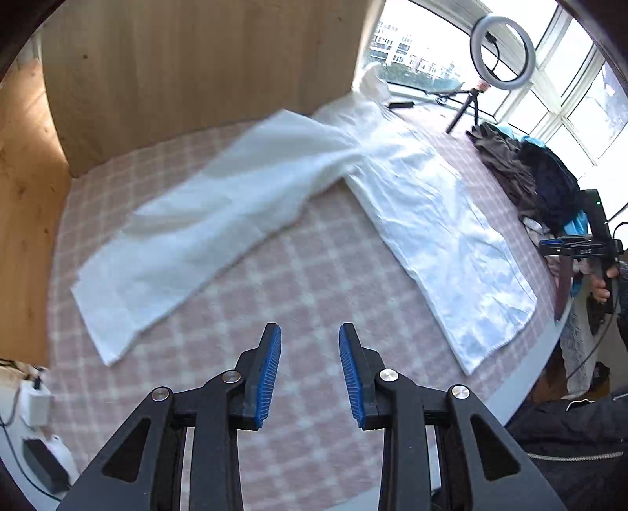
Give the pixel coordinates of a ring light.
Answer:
[502,51]

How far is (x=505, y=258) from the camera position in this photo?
1.092 feet

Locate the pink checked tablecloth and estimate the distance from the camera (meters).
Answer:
(298, 283), 0.271 meters

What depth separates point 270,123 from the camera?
0.289m

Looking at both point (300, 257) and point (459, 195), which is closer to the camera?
point (300, 257)

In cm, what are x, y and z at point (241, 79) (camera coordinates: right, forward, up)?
(-10.7, 28.2, 28.5)

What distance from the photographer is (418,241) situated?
1.053 feet

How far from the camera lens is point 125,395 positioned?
18.2 centimetres

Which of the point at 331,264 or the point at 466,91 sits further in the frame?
the point at 466,91

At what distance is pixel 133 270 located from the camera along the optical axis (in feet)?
0.776

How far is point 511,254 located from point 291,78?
509mm

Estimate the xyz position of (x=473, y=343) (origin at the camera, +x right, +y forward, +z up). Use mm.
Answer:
(233, 275, -113)

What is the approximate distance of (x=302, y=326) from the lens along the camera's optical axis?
0.257 meters

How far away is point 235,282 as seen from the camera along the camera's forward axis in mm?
260

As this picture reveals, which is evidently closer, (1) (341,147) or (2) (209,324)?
(2) (209,324)

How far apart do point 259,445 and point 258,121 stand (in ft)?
1.538

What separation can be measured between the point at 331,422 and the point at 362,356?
7.83 inches

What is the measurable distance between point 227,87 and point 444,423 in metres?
0.431

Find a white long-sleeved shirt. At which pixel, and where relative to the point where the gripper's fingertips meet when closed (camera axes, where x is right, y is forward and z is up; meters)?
(424, 211), offset (0.182, 0.219, 0.119)

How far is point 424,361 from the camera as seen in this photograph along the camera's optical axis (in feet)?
0.843
